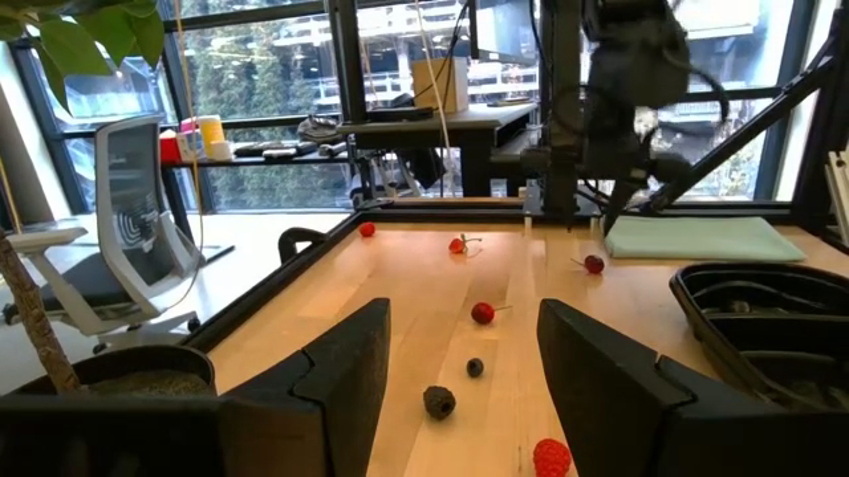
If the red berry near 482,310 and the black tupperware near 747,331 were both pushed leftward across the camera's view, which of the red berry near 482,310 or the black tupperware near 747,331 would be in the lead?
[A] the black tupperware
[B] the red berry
[B] the red berry
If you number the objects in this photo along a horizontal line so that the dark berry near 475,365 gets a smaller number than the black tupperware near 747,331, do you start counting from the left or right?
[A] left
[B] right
[A] left
